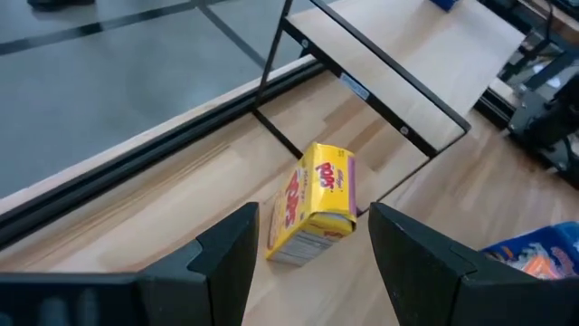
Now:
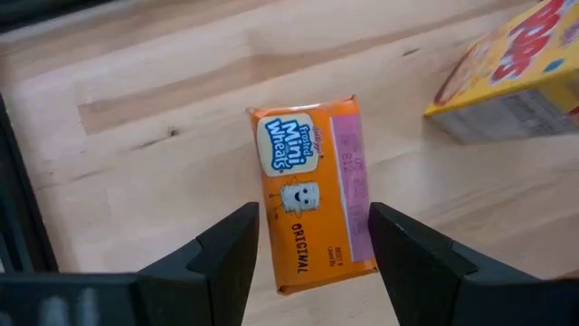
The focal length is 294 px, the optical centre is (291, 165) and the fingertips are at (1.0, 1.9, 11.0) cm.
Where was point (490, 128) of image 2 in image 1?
[303, 253]
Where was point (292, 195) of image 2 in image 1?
out of view
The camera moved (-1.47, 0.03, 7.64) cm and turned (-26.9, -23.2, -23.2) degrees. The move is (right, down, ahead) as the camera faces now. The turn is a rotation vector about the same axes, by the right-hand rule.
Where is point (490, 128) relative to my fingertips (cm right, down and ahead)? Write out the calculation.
Match in image 1: (303, 253)
Lens distortion: small
Corrected for the turn = (303, 253) rotated by (26.9, 23.2, 23.2) degrees = (417, 138)
Shift in x = 417 − 490 = -73 px
Pixels from centre = 417 − 291 = 126 px
Depth = (focal length × move right − pixels from centre × move ahead) ÷ shift = (294 × (-1.47) − 126 × 7.64) ÷ (-73) = (-432.18 − 962.64) ÷ (-73) = -1394.82 ÷ (-73) = 19.1 cm
Right of the camera ≈ 13.1 cm
Down from the camera ≈ -2.5 cm
Offset = (right, down, depth) − fingertips = (13.1, -2.5, 19.1) − (1.0, 1.9, 11.0) = (12.1, -4.4, 8.1) cm
Between the fingers? no
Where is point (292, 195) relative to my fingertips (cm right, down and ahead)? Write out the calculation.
Match in image 1: out of view, so can't triangulate
Depth by eye ≈ 10.6 cm
Right of the camera = (x − centre x) × depth ÷ focal length = (292 − 291) × 10.6 ÷ 294 = 0.0 cm
Down from the camera = (y − centre y) × depth ÷ focal length = (195 − 165) × 10.6 ÷ 294 = 1.1 cm
Offset = (right, down, depth) − fingertips = (0.0, 1.1, 10.6) − (1.0, 1.9, 11.0) = (-1.0, -0.8, -0.4) cm
Between the fingers? yes
